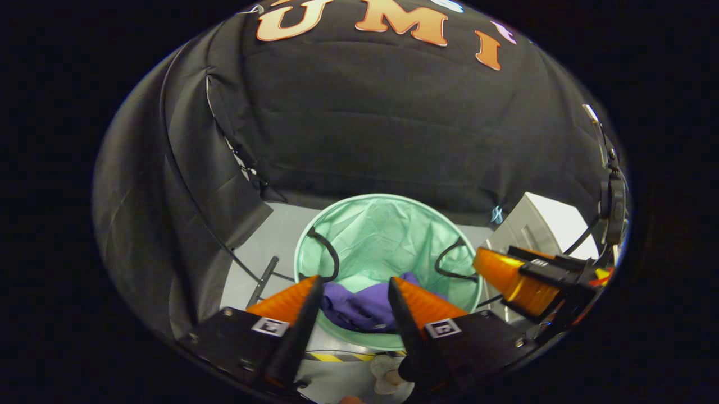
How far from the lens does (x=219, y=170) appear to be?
0.620 m

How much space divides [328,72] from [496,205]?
3.332 feet

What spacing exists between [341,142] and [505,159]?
72.2 cm

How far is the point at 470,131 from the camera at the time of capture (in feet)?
1.891

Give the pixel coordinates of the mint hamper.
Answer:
(387, 235)

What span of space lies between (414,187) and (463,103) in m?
0.499

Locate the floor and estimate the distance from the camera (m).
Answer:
(263, 241), 0.812 m

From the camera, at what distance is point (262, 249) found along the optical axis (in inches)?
30.58

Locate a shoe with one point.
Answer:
(382,370)

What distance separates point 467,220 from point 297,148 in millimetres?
960

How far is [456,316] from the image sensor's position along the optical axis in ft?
0.249

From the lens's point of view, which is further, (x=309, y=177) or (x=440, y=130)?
(x=309, y=177)

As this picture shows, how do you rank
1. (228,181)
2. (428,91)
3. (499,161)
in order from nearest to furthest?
(428,91) < (499,161) < (228,181)

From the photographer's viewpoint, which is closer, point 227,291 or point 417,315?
point 417,315

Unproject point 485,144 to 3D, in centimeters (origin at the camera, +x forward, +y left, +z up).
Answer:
(57.8, -53.3, 28.8)

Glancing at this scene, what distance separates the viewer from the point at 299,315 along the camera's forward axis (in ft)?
0.266

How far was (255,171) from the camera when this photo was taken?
31.63 inches

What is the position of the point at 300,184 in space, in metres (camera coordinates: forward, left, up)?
(0.873, 0.296, 0.115)

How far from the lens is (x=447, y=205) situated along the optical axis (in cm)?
85.2

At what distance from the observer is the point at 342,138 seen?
66.9 centimetres
